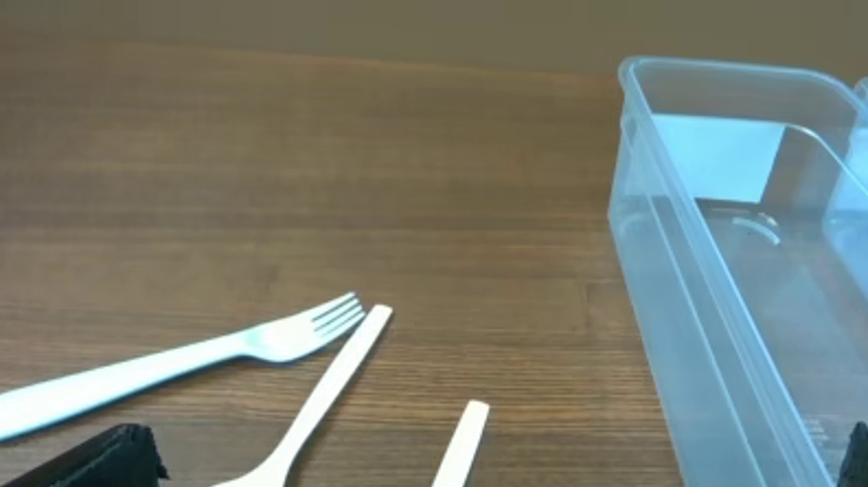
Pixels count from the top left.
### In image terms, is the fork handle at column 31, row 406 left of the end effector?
Yes.

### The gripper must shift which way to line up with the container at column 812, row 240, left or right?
Right.

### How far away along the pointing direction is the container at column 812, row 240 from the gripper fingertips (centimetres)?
31.6 cm.

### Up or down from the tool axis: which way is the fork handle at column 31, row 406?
Down.

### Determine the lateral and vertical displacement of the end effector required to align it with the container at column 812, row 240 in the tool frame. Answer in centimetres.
Right by 19.1 cm, down by 13.9 cm.

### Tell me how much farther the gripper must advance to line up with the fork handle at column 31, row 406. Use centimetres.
14.7 cm.

